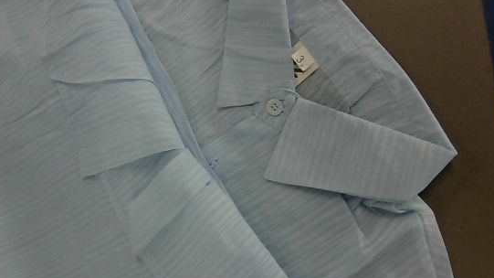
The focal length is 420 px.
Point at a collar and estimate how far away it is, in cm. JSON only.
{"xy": [379, 150], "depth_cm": 27.3}
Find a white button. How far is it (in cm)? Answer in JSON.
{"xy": [274, 105], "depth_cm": 30.3}
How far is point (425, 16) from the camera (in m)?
0.284
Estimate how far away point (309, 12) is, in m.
0.307
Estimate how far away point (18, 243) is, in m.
0.339
